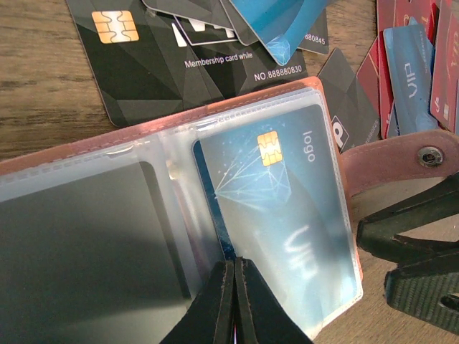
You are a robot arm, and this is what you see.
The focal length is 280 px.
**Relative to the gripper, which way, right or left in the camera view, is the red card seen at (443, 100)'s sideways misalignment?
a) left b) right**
b

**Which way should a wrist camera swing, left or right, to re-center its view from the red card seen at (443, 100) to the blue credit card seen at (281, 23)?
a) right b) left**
b

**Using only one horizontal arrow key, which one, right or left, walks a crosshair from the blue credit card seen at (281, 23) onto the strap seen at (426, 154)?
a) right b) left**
a

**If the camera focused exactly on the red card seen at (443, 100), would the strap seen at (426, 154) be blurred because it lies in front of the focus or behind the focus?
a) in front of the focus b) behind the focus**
a

